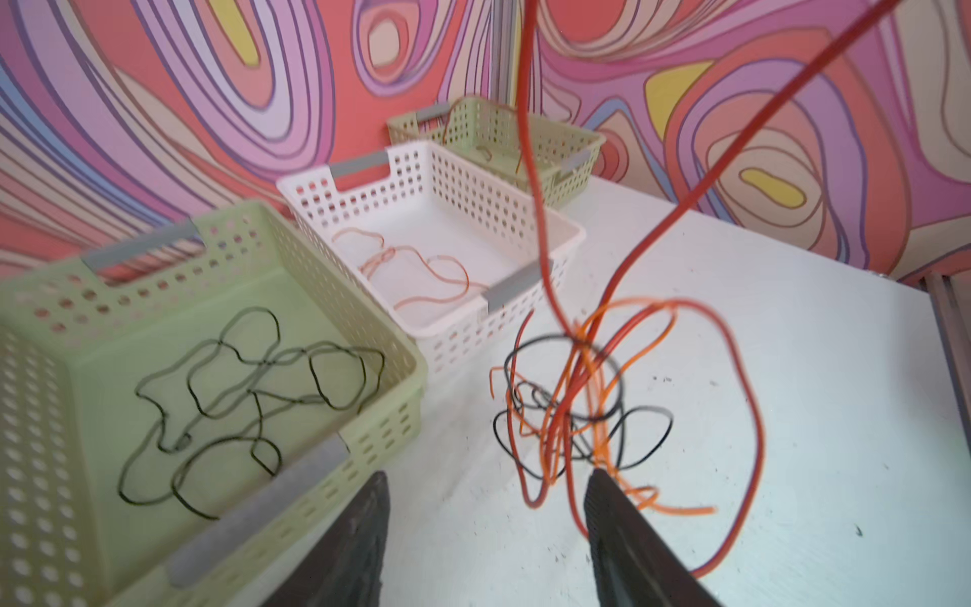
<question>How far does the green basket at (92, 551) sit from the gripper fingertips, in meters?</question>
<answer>0.284 m</answer>
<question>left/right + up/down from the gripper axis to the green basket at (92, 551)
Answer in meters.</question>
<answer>left 0.242 m; down 0.136 m</answer>
